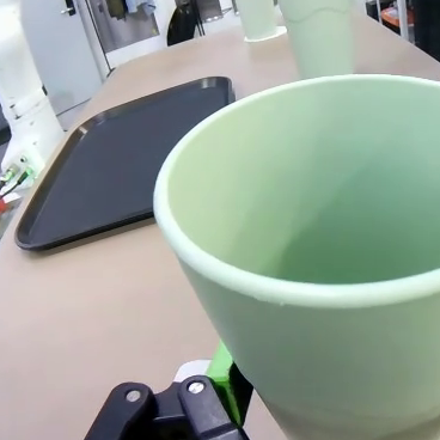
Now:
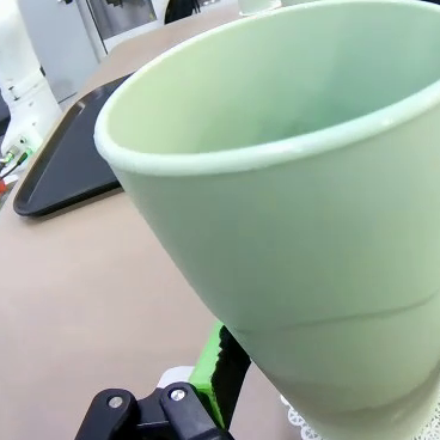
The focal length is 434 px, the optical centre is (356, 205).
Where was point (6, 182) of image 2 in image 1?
[6, 201]
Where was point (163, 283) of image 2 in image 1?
[172, 333]
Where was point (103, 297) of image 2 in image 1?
[110, 343]
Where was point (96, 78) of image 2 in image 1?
[99, 101]
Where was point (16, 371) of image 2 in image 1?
[22, 413]
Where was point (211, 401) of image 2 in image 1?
on the gripper
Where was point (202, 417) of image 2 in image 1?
on the gripper
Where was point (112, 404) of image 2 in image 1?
on the gripper
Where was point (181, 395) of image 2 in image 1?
on the gripper
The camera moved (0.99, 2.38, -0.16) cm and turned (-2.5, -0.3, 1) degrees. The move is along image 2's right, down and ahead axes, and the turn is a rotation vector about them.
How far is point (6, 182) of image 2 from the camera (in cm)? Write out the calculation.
Match in image 1: (6, 201)
Lens distortion: too large to triangulate
Estimated depth ~ 72.4 cm
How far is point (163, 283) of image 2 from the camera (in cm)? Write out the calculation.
Match in image 1: (172, 333)
Lens distortion: too large to triangulate
Estimated depth ~ 26.8 cm
